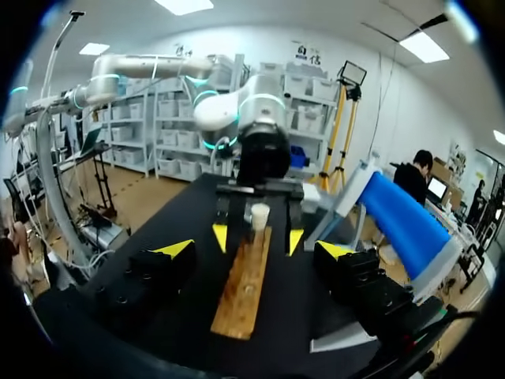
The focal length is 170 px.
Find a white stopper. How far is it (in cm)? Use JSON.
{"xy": [260, 211], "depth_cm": 20.1}
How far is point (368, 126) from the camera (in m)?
1.97
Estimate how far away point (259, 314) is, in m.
0.24
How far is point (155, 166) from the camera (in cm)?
225.3
